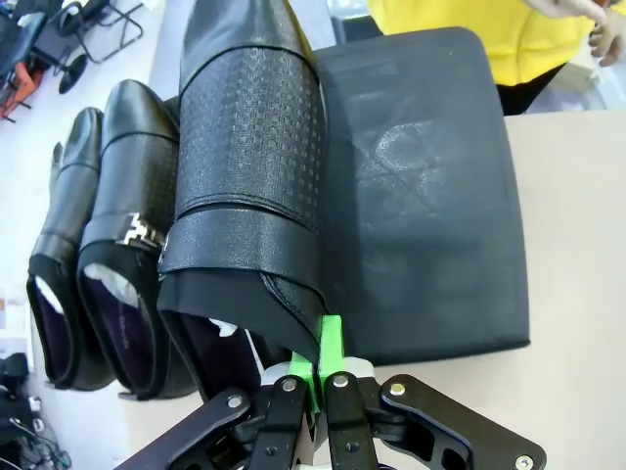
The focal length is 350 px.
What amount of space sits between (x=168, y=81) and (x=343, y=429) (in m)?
2.035

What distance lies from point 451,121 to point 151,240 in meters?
0.228

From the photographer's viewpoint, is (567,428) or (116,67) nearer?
(567,428)

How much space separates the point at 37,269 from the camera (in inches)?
9.03

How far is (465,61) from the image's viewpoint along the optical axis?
227mm

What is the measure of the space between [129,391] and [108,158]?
0.187m

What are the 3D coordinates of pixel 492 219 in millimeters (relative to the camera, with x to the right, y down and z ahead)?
(129, -15, 235)

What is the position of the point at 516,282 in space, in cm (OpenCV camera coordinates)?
(15.0, 3.1, 23.3)

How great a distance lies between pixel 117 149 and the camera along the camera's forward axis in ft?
0.841

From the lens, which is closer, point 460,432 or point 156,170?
point 460,432

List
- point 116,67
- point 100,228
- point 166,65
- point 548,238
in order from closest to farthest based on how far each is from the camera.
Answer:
point 100,228
point 548,238
point 166,65
point 116,67

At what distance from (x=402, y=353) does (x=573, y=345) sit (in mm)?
182

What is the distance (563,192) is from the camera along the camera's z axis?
293mm

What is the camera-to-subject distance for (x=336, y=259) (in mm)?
268

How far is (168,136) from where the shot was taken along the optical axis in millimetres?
265

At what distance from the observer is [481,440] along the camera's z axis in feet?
0.232

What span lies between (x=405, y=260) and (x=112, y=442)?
1.966 m

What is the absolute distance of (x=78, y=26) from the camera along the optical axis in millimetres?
1633

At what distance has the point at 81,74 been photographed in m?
2.064

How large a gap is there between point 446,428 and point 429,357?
7.49 inches

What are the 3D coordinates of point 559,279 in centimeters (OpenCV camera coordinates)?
(23.6, 3.7, 28.3)

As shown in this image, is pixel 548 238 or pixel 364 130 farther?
pixel 548 238

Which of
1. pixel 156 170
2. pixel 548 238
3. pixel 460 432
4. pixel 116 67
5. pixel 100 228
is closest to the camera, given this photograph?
pixel 460 432
